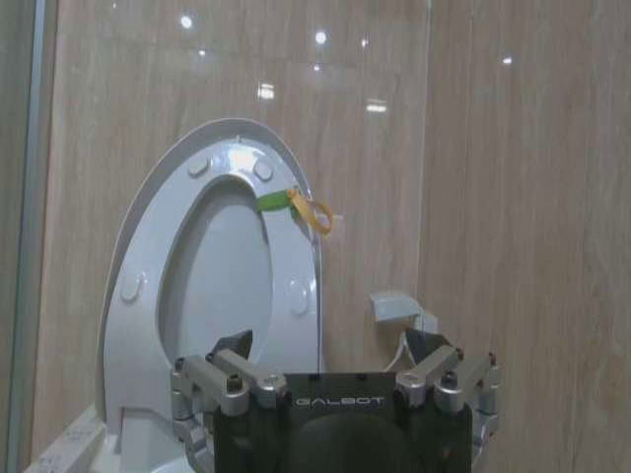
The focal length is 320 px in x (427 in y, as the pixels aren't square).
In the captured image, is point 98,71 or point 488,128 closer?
point 488,128

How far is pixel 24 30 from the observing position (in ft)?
2.770

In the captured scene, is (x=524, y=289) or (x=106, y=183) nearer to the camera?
(x=524, y=289)

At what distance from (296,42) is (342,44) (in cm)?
13.5

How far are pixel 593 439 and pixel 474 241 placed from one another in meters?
0.344

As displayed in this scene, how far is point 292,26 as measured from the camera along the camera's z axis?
924 mm

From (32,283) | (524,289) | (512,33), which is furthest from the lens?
(32,283)

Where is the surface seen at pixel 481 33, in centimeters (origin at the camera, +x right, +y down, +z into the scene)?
(35.4, -34.4, 68.4)

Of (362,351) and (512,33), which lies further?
(362,351)

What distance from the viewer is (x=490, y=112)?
62.7 cm

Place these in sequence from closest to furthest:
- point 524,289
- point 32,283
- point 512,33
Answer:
point 524,289 < point 512,33 < point 32,283

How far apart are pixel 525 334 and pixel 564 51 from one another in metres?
0.311

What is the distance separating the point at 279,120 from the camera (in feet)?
2.994

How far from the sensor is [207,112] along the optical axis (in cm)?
91.0

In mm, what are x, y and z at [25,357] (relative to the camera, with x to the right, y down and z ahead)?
(-777, 223, 841)

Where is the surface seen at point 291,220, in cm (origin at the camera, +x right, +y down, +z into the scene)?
(-4.9, -3.4, 58.9)

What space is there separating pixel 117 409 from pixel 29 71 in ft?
2.594

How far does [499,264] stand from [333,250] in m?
0.427

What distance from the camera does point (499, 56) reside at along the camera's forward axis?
60.8cm

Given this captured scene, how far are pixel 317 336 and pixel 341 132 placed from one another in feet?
1.736

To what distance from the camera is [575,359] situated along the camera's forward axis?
39.3 centimetres

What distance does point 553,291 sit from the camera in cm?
43.5

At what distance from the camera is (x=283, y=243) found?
574 millimetres
